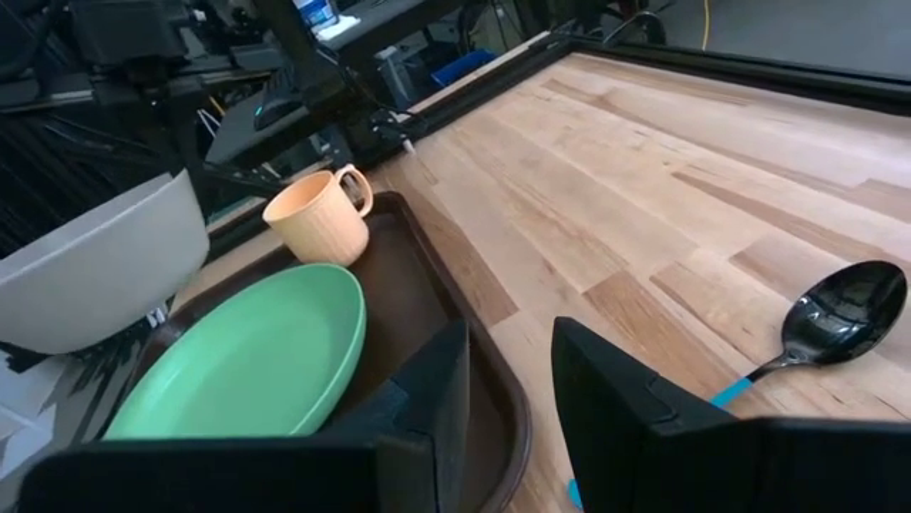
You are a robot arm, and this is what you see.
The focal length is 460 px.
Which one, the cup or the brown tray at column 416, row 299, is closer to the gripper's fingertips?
The brown tray.

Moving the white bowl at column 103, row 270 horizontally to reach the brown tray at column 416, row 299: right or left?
Right.

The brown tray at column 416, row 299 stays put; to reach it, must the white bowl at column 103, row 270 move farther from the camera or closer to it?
Farther.

